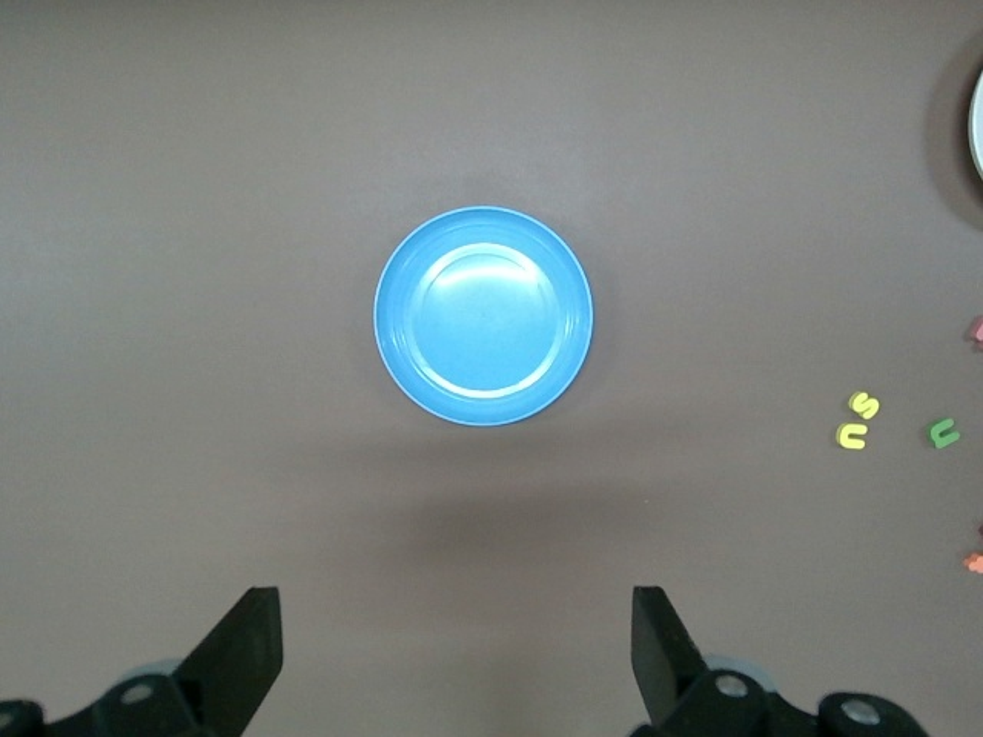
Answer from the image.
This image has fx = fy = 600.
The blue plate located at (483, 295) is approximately 8 in in width.
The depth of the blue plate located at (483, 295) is 22 in.
